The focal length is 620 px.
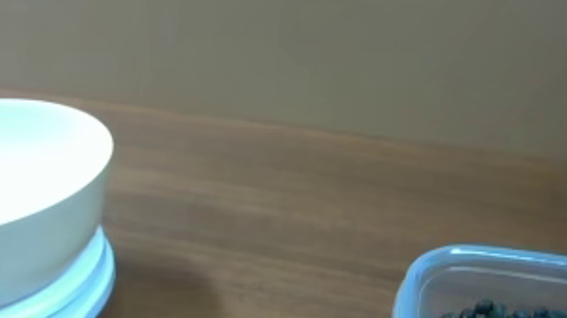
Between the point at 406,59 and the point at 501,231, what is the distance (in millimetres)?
195

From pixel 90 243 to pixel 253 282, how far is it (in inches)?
4.31

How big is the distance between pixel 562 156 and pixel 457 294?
331 millimetres

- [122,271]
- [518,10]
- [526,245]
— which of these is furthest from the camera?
[518,10]

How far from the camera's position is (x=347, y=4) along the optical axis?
0.580 m

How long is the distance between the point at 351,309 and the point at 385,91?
0.901ft

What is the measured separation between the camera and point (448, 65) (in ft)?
1.912

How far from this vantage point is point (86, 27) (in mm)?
658

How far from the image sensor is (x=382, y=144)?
0.615 metres

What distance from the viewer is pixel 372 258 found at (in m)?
0.445

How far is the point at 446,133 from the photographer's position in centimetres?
61.4

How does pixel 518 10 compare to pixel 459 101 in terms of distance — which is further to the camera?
pixel 459 101

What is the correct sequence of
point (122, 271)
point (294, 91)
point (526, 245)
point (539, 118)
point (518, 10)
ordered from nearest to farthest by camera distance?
point (122, 271)
point (526, 245)
point (518, 10)
point (539, 118)
point (294, 91)

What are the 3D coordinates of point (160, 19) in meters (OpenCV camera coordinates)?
(-0.127, -0.145, 0.634)

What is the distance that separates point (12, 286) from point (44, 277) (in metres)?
0.017

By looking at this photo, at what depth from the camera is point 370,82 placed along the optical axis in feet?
1.998

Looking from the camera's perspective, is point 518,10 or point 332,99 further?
point 332,99

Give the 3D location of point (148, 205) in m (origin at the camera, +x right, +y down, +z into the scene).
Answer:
(-0.108, 0.037, 0.500)

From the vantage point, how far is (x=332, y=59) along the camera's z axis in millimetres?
608

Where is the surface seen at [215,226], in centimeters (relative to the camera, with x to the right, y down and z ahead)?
(-5.2, 5.1, 47.5)

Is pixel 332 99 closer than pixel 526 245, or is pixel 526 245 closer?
pixel 526 245

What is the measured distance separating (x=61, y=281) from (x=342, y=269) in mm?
186

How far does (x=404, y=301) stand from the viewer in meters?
0.294
